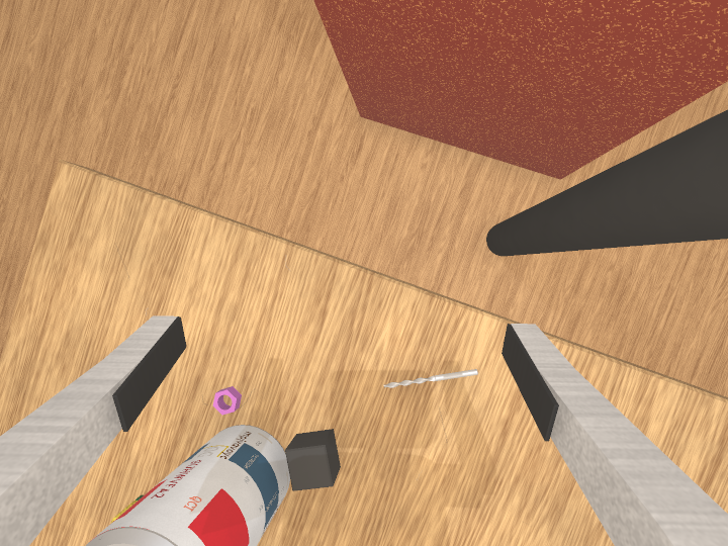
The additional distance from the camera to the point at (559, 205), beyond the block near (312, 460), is 277 millimetres.
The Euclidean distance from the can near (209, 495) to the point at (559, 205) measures 510 millimetres.
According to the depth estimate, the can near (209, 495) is 208 millimetres from the camera.
